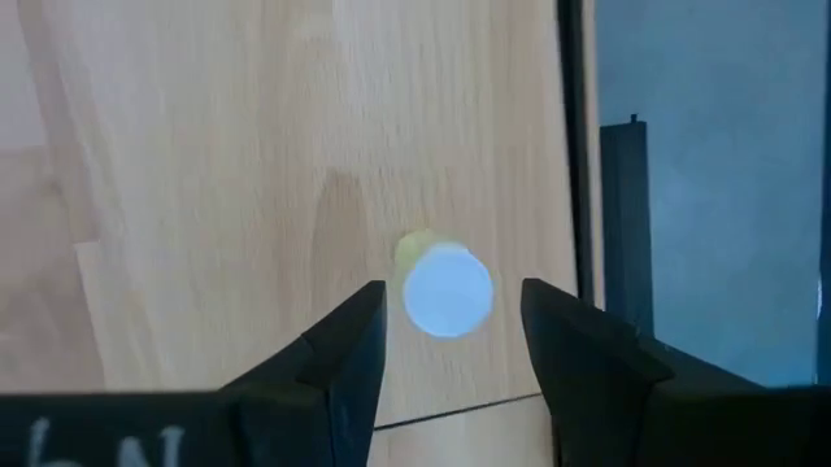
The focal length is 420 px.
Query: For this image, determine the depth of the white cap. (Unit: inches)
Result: 4.8 inches
